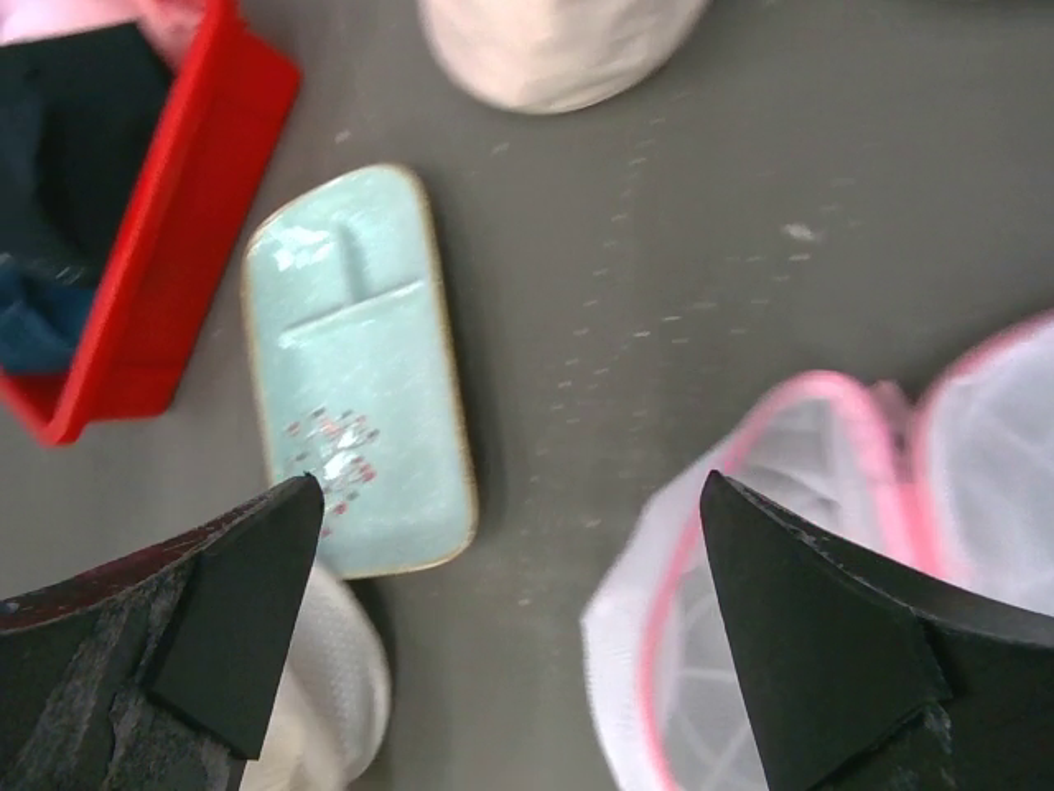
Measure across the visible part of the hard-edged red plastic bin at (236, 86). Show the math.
Real size ≈ 27.0 cm
Edge pixels: (55, 444), (272, 50)
Size in pixels = √((272 - 55)² + (444 - 50)²) = 450 px
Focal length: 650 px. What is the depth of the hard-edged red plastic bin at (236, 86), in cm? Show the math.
Distance = focal length × real size / size in pixels = 650 × 27.0 / 450 = 39.0 cm
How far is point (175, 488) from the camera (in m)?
0.457
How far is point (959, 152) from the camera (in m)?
0.251
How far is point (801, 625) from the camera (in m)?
0.098
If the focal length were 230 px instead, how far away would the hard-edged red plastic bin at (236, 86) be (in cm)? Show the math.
Distance = focal length × real size / size in pixels = 230 × 27.0 / 450 = 13.8 cm
